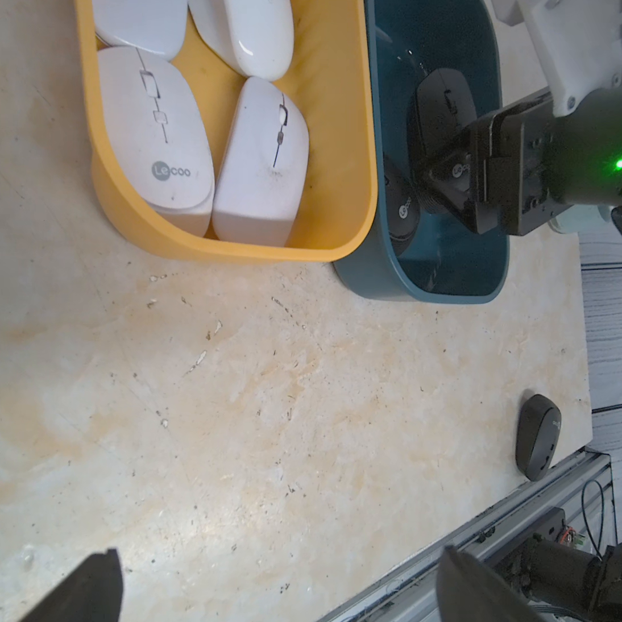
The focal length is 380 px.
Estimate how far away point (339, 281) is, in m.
0.305
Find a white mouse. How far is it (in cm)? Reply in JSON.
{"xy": [265, 162], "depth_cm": 23.3}
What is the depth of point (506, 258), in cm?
32.2
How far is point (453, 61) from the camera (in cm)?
33.3
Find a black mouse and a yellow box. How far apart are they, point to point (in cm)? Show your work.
Black mouse: pixel (538, 421), depth ≈ 45.5 cm
Yellow box: pixel (326, 82), depth ≈ 25.1 cm
Offset in the image plane ≈ 37.6 cm
Depth offset = 45.5 - 25.1 = 20.4 cm
Total distance = sqrt(offset in the image plane^2 + depth offset^2) = sqrt(37.6^2 + 20.4^2) = 42.8 cm
